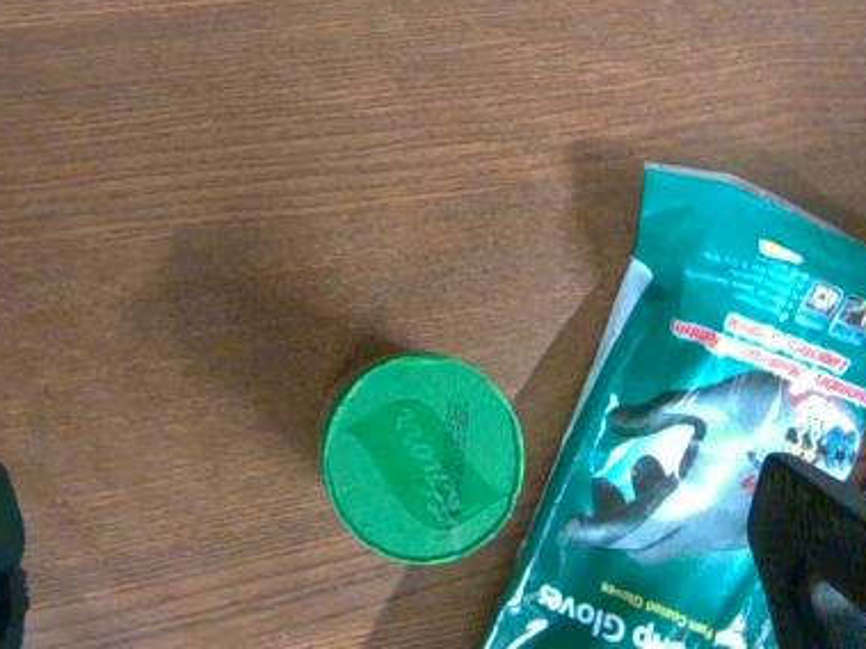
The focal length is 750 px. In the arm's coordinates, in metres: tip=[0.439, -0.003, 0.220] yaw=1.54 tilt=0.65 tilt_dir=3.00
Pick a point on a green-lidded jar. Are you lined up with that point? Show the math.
Green-lidded jar: at (423, 460)
Spot straight below the gripper: (348, 429)
Error right in the image ≈ 0.025 m
Error up in the image ≈ -0.009 m
Image right, in the arm's axes = (cos(yaw), sin(yaw)) = (cos(1.54), sin(1.54)) = (0.031, 1.000)
Image up, in the arm's axes = (-sin(yaw), cos(yaw)) = (-1.000, 0.031)
Move = error right * image right + error up * image up = 0.025 * (0.031, 1.000) + (-0.009) * (-1.000, 0.031) = (0.010, 0.025) m
Target = tip + move = (0.439, -0.003) + (0.010, 0.025) = (0.449, 0.022) m
Distance to move = sqrt(0.010^2 + 0.025^2) = 0.027 m
Lined up (within 0.02 m)? 0.027 >= 0.02, so no
